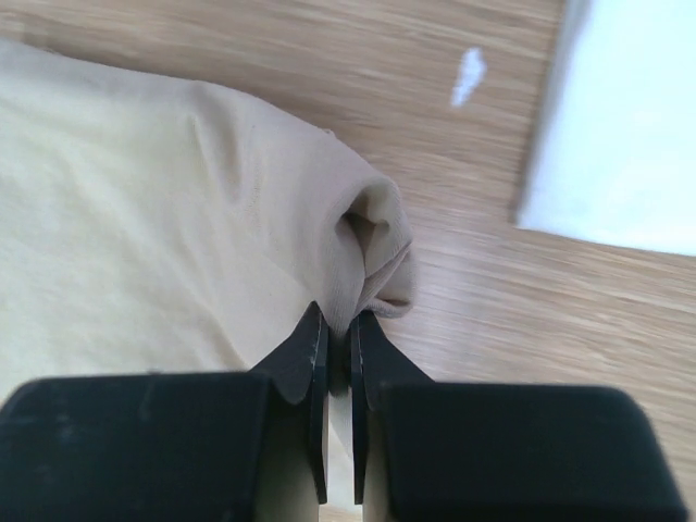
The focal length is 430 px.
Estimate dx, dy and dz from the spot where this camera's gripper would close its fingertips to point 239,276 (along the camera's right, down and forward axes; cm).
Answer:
(-5.2, -1.0, 6.2)

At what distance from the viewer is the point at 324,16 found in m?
0.209

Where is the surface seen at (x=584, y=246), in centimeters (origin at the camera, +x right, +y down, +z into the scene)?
(12.9, -0.8, 23.2)

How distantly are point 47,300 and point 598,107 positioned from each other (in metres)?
0.317

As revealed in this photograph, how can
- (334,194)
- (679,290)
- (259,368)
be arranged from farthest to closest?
(679,290) → (334,194) → (259,368)

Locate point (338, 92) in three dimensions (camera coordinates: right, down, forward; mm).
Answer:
(-6, -86, 217)

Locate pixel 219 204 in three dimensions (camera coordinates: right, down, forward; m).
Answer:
(-0.062, -0.027, 0.203)

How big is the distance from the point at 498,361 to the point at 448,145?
0.419 feet

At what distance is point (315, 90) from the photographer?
217 mm

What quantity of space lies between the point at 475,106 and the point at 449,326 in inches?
4.75

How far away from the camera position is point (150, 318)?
0.802 feet

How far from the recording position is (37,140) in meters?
0.224

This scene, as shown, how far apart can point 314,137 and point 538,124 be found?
126 mm

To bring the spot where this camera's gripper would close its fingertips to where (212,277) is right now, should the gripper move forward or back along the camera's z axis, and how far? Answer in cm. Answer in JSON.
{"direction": "forward", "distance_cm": 7.4}

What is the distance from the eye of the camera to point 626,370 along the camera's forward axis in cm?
24.8

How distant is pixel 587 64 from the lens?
19.8cm

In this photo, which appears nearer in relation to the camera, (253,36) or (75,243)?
(253,36)

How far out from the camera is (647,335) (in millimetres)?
243

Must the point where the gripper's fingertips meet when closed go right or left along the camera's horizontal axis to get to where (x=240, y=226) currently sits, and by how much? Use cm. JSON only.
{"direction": "left", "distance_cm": 4.8}

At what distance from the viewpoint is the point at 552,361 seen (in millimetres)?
248

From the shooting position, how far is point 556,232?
0.226 m

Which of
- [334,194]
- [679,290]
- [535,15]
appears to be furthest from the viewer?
[679,290]

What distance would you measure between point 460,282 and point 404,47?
127 mm

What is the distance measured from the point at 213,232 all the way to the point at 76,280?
0.099 meters

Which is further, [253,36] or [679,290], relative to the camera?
[679,290]

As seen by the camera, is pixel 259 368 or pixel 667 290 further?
pixel 667 290

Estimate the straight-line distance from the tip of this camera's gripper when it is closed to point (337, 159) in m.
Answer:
0.054
